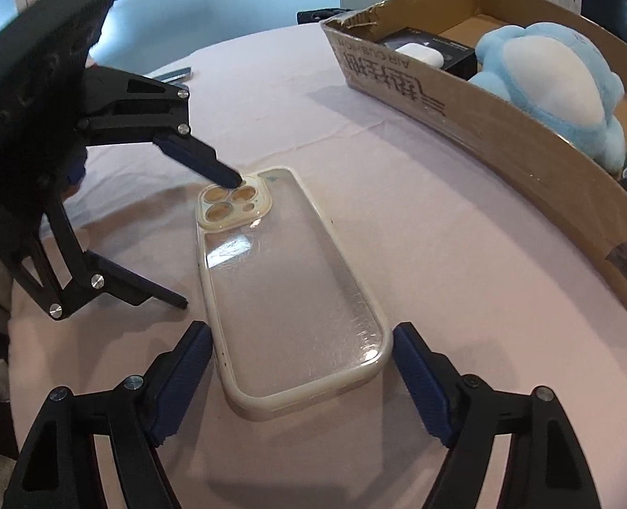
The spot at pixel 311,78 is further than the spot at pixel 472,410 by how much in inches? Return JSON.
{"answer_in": 10.4}

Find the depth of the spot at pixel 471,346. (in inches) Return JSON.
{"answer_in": 4.9}

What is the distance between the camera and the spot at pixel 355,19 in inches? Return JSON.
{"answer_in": 9.3}

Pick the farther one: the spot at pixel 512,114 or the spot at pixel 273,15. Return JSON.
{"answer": "spot at pixel 273,15"}

